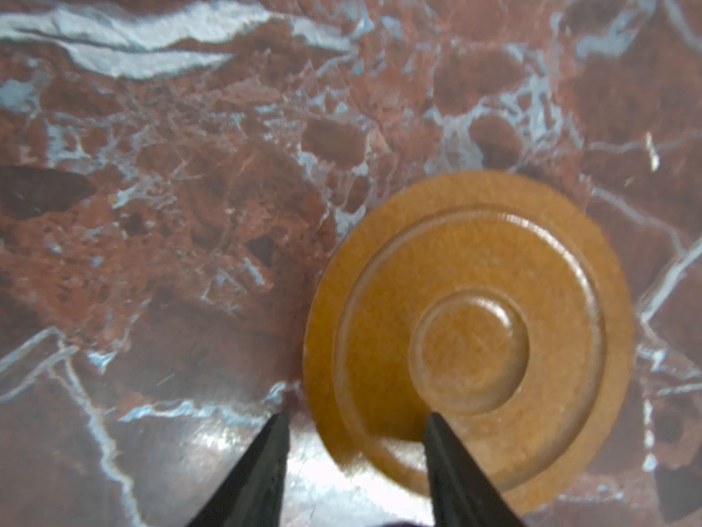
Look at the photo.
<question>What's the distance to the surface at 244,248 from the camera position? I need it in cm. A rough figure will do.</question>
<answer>10 cm</answer>
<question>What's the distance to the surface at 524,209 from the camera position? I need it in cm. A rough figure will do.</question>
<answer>9 cm</answer>
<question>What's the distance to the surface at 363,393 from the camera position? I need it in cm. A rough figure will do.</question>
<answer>9 cm</answer>
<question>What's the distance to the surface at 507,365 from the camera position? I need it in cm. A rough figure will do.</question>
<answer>10 cm</answer>
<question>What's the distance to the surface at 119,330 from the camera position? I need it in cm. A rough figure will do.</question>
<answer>10 cm</answer>
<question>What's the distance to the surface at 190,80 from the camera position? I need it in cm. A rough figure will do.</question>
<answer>9 cm</answer>
